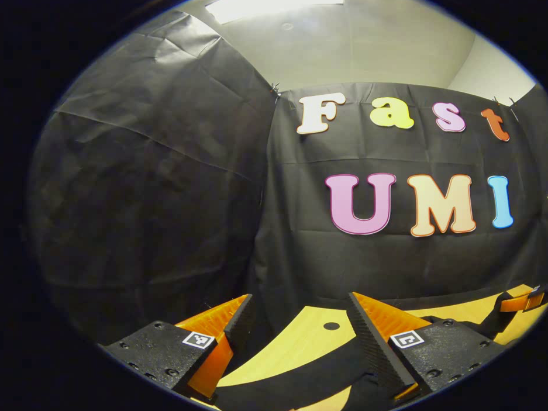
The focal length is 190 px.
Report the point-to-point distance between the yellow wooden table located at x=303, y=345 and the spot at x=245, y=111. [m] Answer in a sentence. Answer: I get 1.025 m.
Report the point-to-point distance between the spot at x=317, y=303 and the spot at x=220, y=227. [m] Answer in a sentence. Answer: I get 0.606 m.
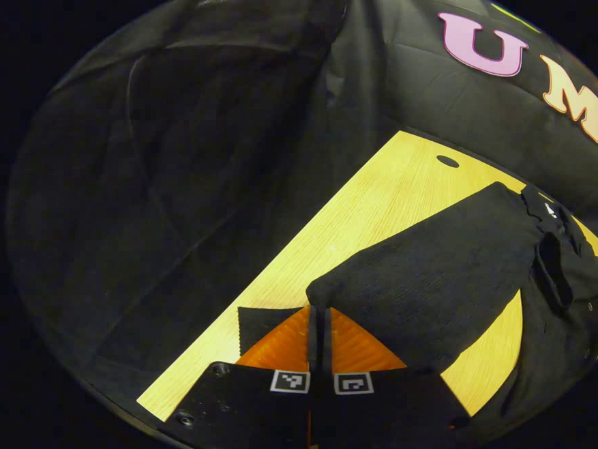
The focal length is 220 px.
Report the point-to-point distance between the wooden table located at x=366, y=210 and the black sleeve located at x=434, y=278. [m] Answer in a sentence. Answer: I get 0.103 m.
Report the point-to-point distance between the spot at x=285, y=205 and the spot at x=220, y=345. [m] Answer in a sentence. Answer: I get 0.515 m.
